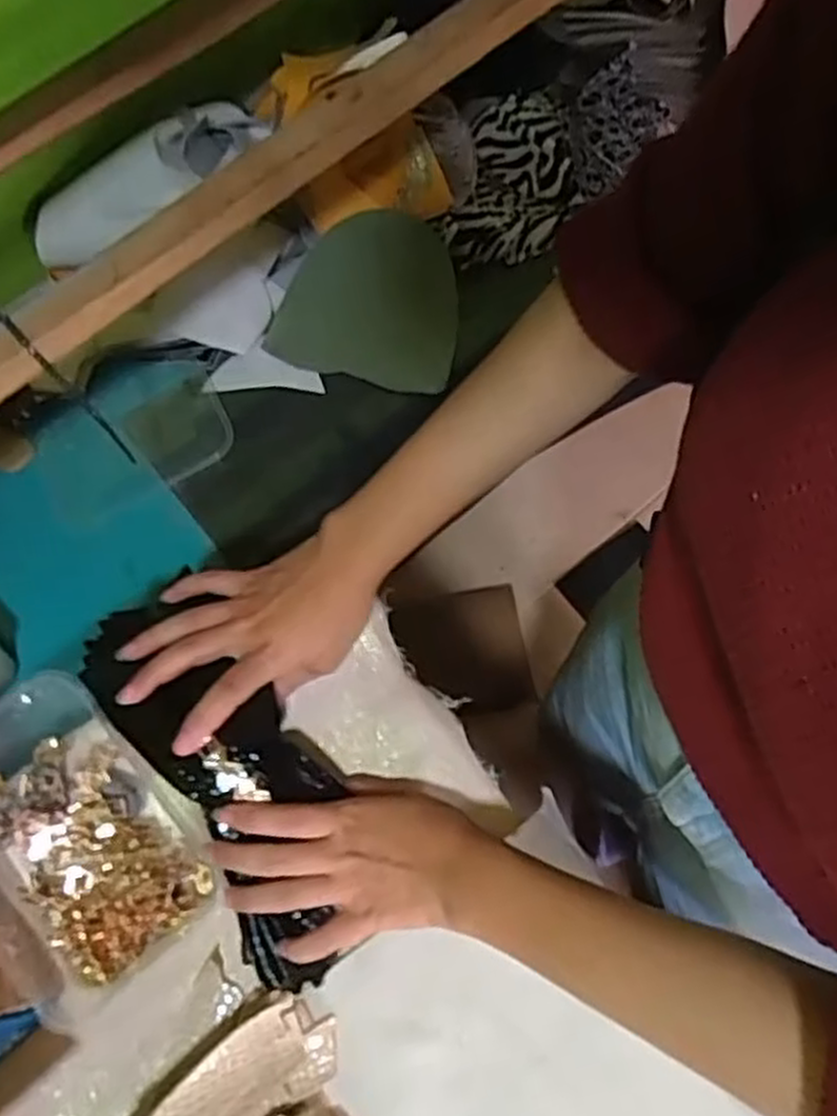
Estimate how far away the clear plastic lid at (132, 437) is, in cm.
74.5
